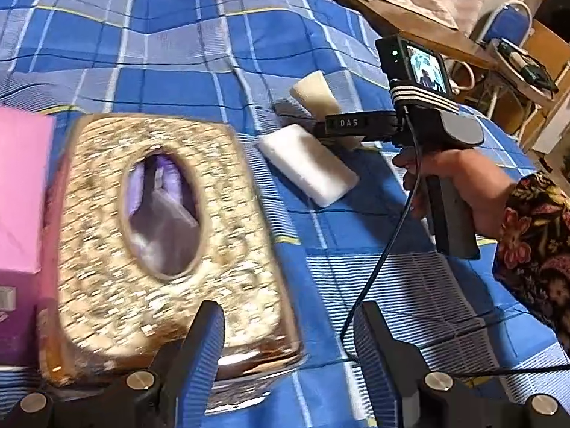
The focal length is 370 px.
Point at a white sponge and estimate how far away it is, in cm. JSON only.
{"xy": [301, 158], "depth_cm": 37.4}
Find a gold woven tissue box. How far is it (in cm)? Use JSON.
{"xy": [120, 294], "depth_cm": 13.7}
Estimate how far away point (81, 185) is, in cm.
16.3
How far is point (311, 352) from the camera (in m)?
0.24
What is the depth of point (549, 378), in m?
0.30
